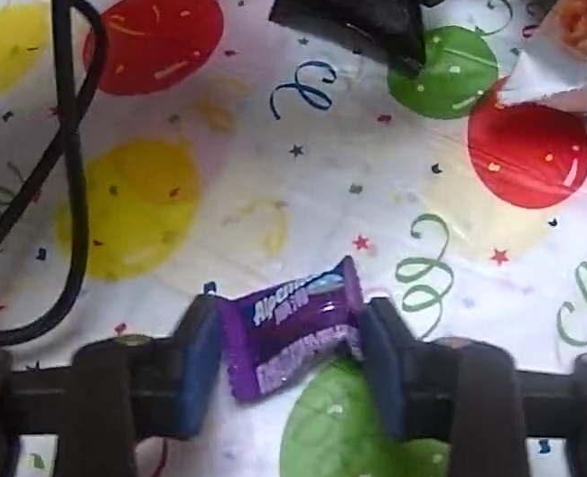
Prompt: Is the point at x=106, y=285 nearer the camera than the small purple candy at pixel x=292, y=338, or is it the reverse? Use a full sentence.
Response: Comparing the point at x=106, y=285 with the small purple candy at pixel x=292, y=338, the nearer to the camera is the small purple candy at pixel x=292, y=338.

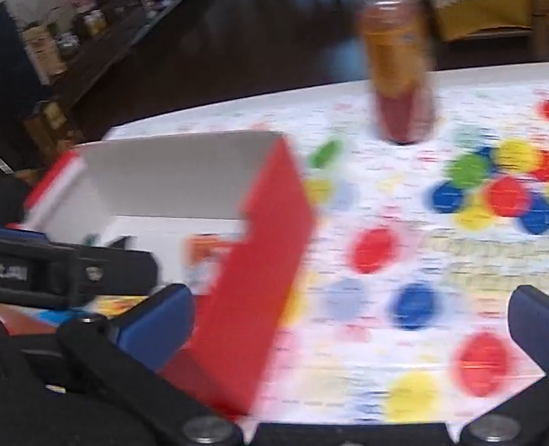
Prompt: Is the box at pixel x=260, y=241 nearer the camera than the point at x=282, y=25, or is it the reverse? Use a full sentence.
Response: Comparing the box at pixel x=260, y=241 with the point at x=282, y=25, the nearer to the camera is the box at pixel x=260, y=241.

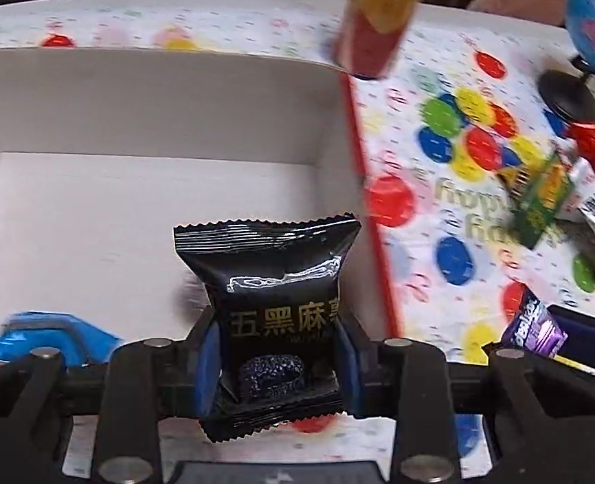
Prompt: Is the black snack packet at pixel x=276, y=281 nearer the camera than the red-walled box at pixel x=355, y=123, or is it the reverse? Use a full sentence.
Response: Comparing the black snack packet at pixel x=276, y=281 with the red-walled box at pixel x=355, y=123, the nearer to the camera is the black snack packet.

